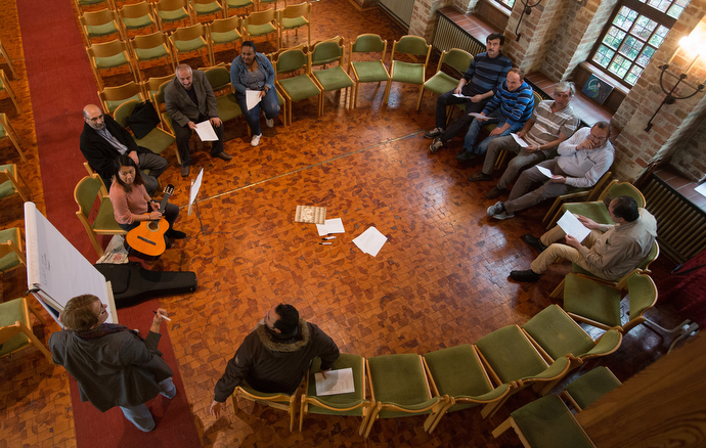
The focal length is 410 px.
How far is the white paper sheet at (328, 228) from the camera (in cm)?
497.7
